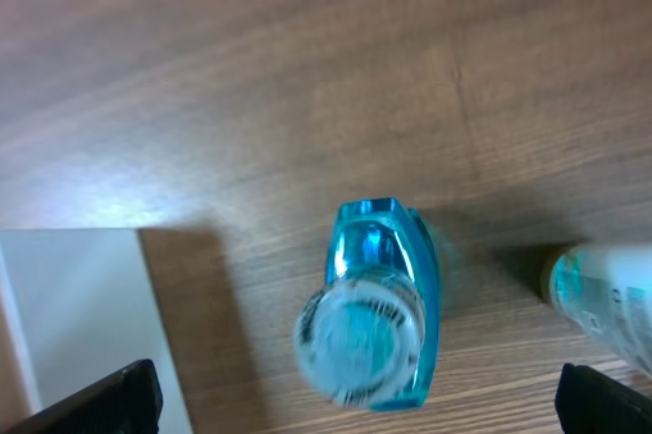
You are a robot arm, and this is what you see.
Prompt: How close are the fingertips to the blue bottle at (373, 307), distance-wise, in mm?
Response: Close to 18 mm.

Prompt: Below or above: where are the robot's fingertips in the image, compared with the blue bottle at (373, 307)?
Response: The robot's fingertips appear below the blue bottle at (373, 307) in the image.

